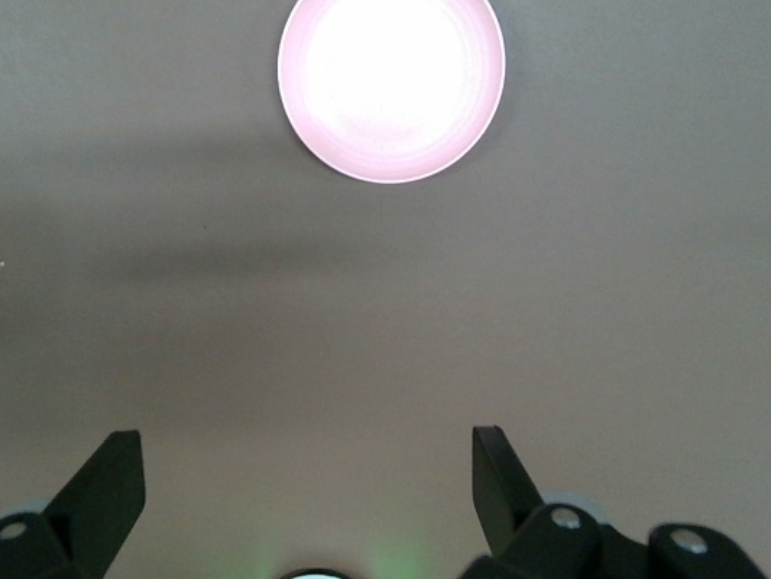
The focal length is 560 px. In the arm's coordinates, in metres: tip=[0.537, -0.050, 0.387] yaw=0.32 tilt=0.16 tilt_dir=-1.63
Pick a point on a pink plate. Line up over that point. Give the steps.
Pink plate: pixel (391, 61)
Where the gripper would land: (353, 188)
Error right in the picture ≈ 0.034 m
Error up in the picture ≈ 0.116 m
Picture right, in the arm's axes = (cos(yaw), sin(yaw)) = (cos(0.32), sin(0.32)) = (0.949, 0.315)
Picture up, in the arm's axes = (-sin(yaw), cos(yaw)) = (-0.315, 0.949)
Move = error right × picture right + error up × picture up = 0.034 × (0.949, 0.315) + 0.116 × (-0.315, 0.949) = (-0.004, 0.121) m
Goal = tip + move = (0.537, -0.050) + (-0.004, 0.121) = (0.533, 0.071) m
Length of the move = √((-0.004)² + 0.121²) = 0.121 m
Lined up before moving (within 0.02 m)? 0.121 ≥ 0.02, so no
